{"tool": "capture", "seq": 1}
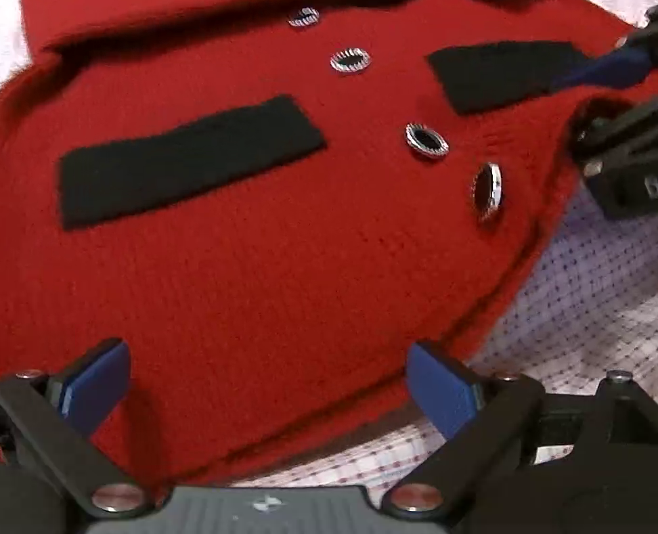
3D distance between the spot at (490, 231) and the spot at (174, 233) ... 12.5 centimetres
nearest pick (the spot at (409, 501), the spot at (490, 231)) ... The spot at (409, 501)
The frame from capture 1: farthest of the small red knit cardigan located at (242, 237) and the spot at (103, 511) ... The small red knit cardigan located at (242, 237)
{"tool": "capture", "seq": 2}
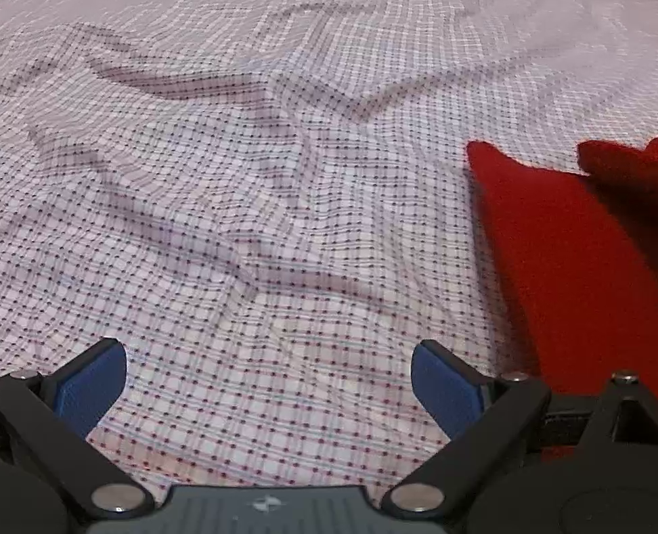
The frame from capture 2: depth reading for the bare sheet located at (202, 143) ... 31.9 centimetres
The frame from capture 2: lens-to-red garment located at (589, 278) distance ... 23.9 centimetres
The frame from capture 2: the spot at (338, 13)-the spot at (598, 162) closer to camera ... The spot at (598, 162)
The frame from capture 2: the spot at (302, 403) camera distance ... 20.8 centimetres
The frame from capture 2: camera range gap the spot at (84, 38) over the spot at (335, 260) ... 12.6 centimetres
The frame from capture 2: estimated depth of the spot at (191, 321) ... 23.2 centimetres
